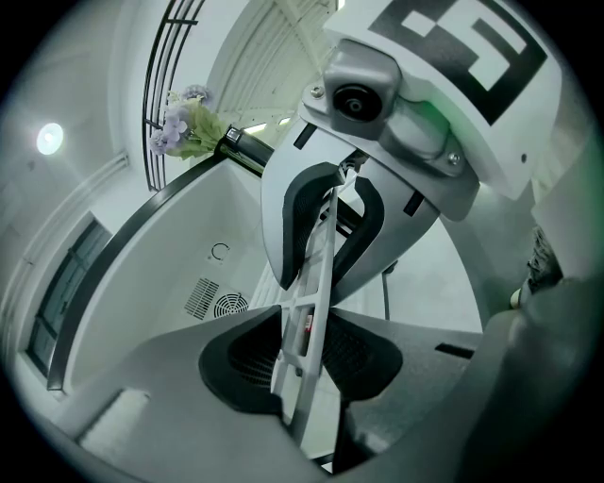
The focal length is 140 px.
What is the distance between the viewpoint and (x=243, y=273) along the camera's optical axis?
34.6cm

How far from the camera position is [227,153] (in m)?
0.211

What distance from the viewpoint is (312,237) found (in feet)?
0.387

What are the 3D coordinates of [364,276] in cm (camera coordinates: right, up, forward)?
(4.7, -2.7, 9.7)

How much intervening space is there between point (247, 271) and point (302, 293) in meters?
0.293

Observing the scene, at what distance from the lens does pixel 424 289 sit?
0.816 ft

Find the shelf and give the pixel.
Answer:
(316, 284)

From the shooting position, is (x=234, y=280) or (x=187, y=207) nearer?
(x=187, y=207)

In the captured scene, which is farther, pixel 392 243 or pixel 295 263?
pixel 295 263

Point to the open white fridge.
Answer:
(142, 312)

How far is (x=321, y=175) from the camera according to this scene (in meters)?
0.088

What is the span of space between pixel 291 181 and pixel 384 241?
2.96 inches

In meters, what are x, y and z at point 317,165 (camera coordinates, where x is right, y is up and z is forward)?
(0.011, 0.049, 0.086)

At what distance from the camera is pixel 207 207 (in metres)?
0.230

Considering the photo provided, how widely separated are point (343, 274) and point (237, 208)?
0.265 m

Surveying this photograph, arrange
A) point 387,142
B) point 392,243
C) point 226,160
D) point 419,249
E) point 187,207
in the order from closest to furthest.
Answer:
point 387,142 < point 392,243 < point 187,207 < point 226,160 < point 419,249

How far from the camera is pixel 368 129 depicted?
6.4 centimetres

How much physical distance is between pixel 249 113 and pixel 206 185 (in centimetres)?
369.1

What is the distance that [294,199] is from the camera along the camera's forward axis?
0.322 feet
